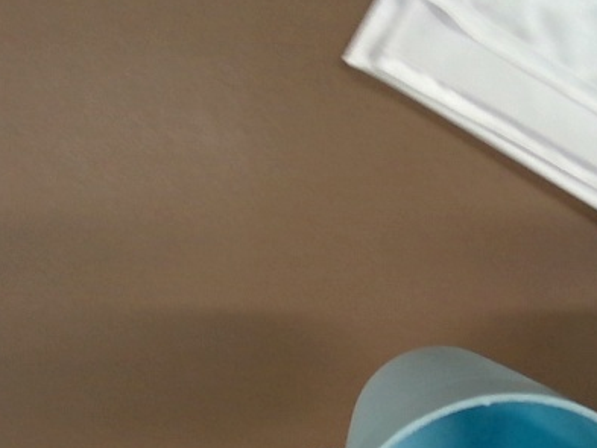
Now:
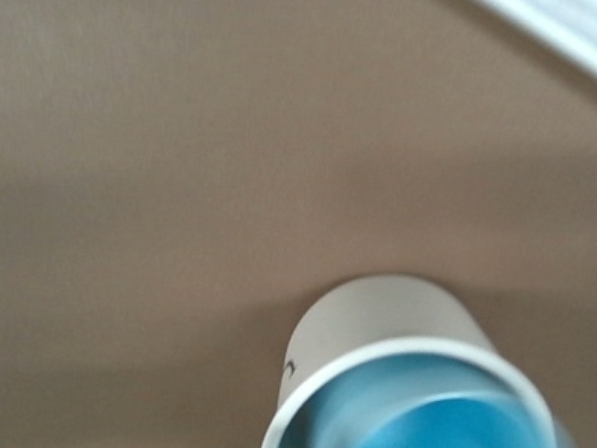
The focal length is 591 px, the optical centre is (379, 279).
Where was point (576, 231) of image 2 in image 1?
out of view
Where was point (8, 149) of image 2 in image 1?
[373, 370]
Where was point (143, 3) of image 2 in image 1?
[482, 279]
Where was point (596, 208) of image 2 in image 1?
out of view
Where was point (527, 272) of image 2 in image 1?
out of view
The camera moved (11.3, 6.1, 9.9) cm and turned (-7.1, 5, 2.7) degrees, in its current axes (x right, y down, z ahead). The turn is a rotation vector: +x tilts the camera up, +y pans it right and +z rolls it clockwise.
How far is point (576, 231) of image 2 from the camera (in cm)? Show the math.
Match in image 1: out of view, so can't triangulate
Depth ≈ 25.6 cm
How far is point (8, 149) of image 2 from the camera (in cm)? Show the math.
Match in image 1: (373, 370)
Lens distortion: small
With the camera's turn undone = (373, 370) rotated by (7.1, -5, -2.7) degrees = (324, 298)
Parallax in x = 324 − 8 = 316 px
Pixels from centre = 324 − 379 = -55 px
Depth = (focal length × move right − pixels from centre × move ahead) / parallax = (591 × 11.3 − (-55) × 9.9) / 316 = (6678.3 − (-544.5)) / 316 = 7222.8 / 316 = 22.9 cm
